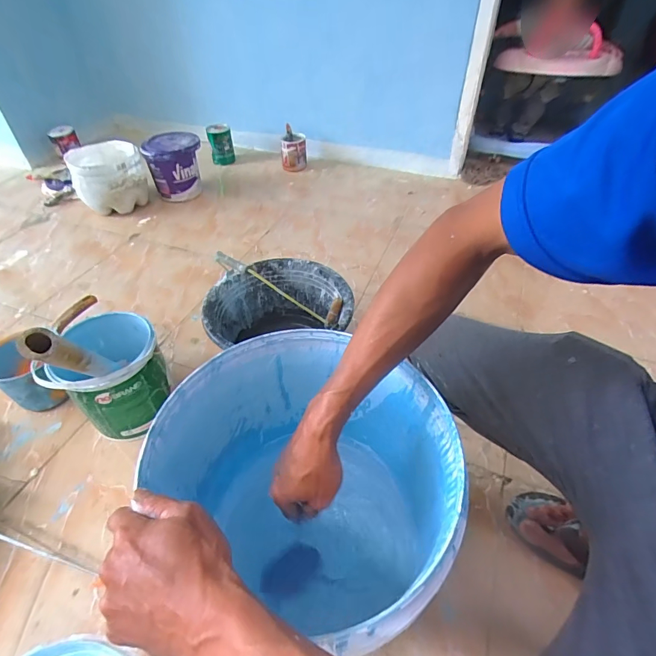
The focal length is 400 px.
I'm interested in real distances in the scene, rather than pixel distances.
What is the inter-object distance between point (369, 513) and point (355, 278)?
0.65 meters

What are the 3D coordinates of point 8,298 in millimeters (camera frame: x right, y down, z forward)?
(-892, -83, 1104)

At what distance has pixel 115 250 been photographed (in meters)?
1.22

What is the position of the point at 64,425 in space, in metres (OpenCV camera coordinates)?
(-0.530, 0.195, 0.794)

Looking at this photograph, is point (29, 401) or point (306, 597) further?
point (29, 401)

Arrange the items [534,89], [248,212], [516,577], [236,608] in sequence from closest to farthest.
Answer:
1. [236,608]
2. [516,577]
3. [248,212]
4. [534,89]

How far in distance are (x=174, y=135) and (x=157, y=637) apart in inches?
59.43

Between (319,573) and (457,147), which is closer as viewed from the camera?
(319,573)

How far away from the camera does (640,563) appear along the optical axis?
1.232 feet

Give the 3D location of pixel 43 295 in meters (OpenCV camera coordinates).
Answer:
(-0.780, -0.090, 1.086)

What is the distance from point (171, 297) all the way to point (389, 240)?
2.235ft

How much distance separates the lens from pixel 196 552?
27.5cm

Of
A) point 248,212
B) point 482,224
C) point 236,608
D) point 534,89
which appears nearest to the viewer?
point 236,608

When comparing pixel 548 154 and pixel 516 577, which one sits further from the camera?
pixel 516 577

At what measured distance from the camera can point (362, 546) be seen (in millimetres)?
595

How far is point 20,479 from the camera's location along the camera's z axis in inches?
28.81

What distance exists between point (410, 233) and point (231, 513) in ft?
3.28

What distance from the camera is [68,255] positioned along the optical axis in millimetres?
1157

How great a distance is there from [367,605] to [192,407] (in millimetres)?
370

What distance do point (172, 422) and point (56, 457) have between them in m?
0.50

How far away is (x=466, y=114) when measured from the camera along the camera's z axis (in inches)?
59.60

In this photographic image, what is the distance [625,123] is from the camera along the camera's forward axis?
0.747 feet

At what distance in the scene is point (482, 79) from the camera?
4.783 ft
